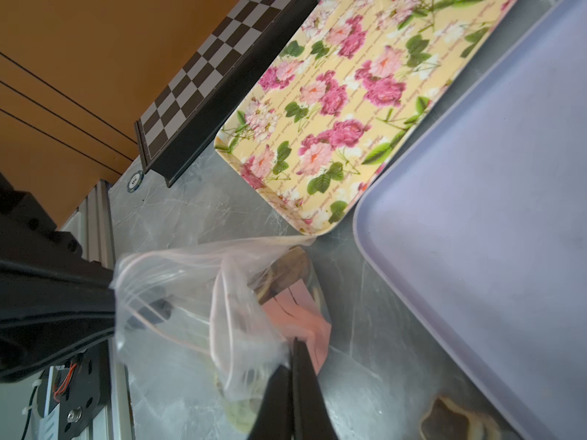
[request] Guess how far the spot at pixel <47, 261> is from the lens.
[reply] The depth is 9.8 centimetres.
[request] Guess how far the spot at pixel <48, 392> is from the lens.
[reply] The depth is 30.6 centimetres.
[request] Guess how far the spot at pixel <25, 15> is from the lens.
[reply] The depth is 34.8 centimetres.
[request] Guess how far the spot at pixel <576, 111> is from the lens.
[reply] The depth is 14.7 centimetres.
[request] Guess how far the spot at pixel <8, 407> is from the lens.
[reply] The depth is 34.4 centimetres.
